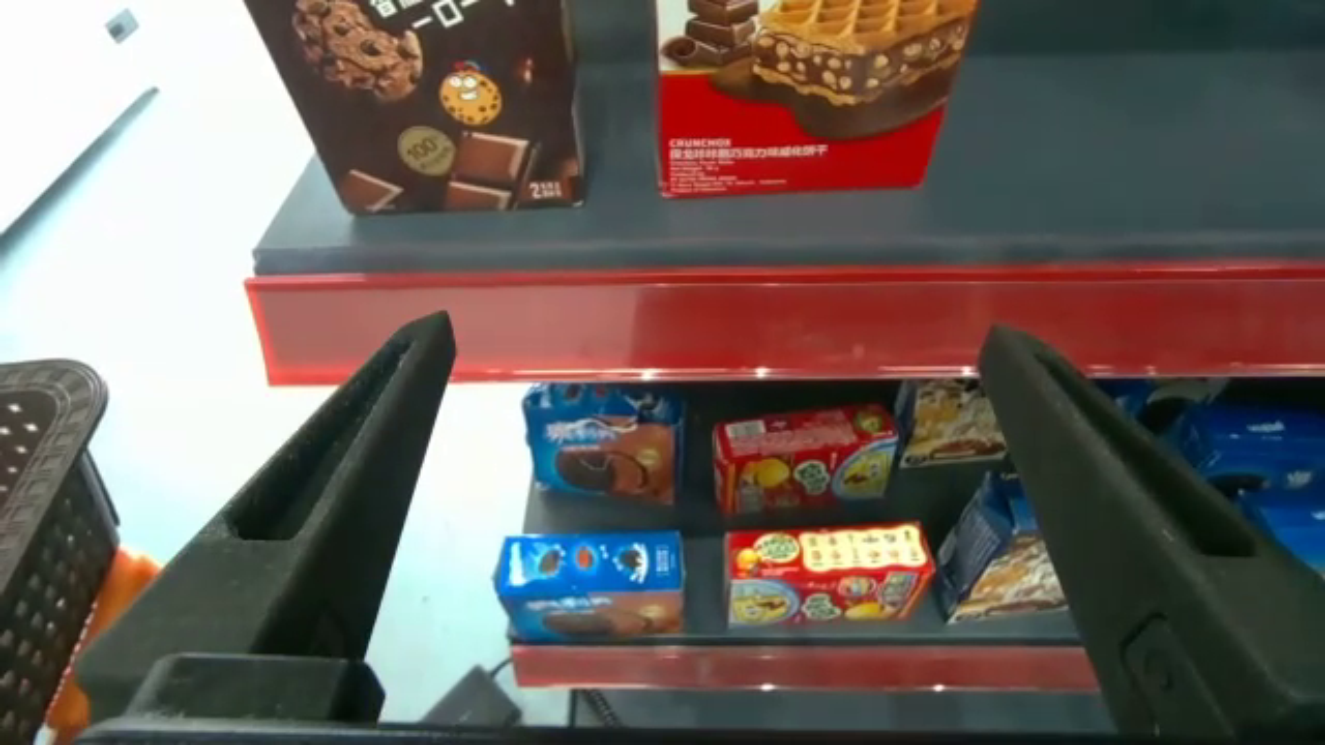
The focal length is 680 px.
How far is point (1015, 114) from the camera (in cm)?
27.5
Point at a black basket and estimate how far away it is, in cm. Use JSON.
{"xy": [50, 516], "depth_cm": 24.5}
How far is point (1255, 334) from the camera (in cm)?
22.6
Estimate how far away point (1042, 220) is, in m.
0.23
